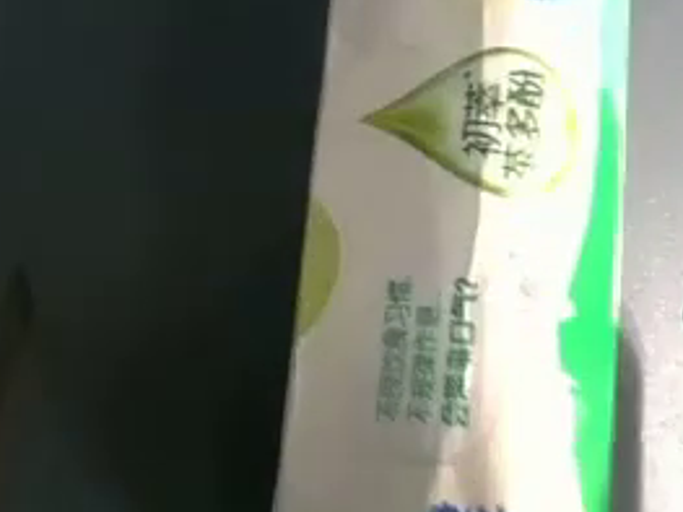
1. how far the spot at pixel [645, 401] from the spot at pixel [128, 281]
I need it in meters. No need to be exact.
0.09
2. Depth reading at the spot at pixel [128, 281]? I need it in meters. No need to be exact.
0.14
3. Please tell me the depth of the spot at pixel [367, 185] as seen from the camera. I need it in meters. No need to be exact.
0.10
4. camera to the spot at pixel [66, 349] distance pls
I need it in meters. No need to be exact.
0.14
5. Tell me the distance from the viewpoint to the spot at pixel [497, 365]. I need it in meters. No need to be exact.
0.09
